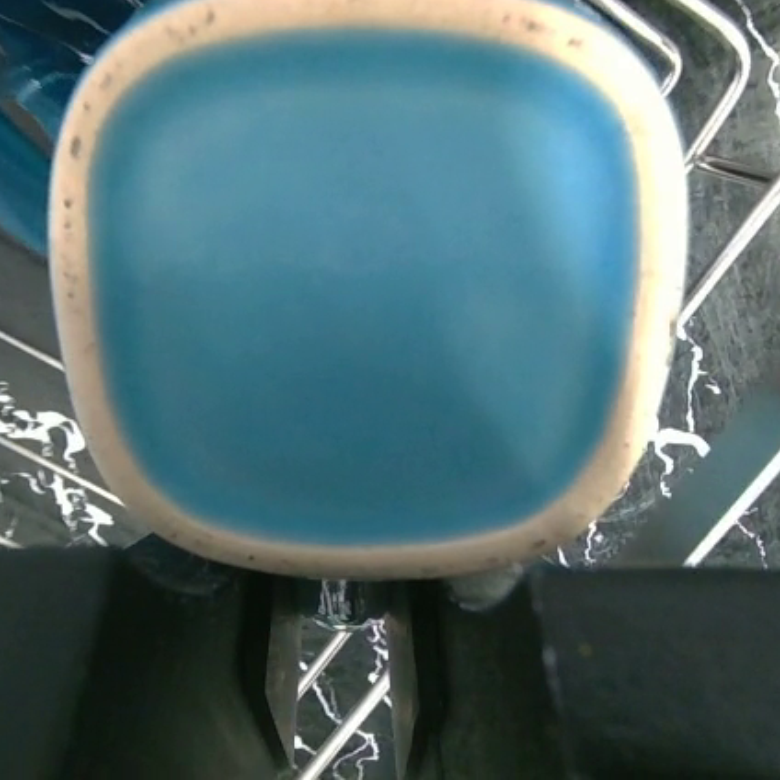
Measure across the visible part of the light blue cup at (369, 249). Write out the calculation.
True span ≈ 5.9 cm
Opposite edges: (52, 249), (685, 249)
Span in the image = 685 − 52 = 633 px
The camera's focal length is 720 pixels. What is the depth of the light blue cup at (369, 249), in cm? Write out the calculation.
Distance = focal length × true span ÷ span in the image = 720 × 5.9 ÷ 633 = 6.7 cm
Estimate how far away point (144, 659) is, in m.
0.044
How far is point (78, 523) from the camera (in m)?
0.237
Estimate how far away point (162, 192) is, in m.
0.065
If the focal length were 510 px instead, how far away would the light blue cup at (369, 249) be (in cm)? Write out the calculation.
Distance = focal length × true span ÷ span in the image = 510 × 5.9 ÷ 633 = 4.8 cm
